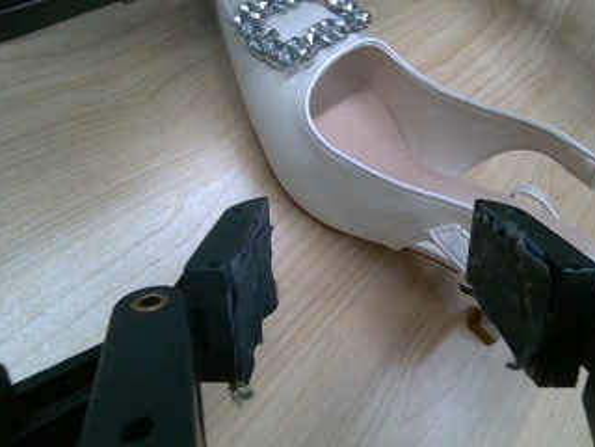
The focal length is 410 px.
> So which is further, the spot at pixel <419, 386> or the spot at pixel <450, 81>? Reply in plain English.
I'd go with the spot at pixel <450, 81>.
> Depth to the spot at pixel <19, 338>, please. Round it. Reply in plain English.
14 cm, roughly.
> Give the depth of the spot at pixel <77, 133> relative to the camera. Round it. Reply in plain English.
That's 17 cm.
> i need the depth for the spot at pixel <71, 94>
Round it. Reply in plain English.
About 17 cm from the camera.
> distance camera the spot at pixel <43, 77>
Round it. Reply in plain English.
That's 17 cm.
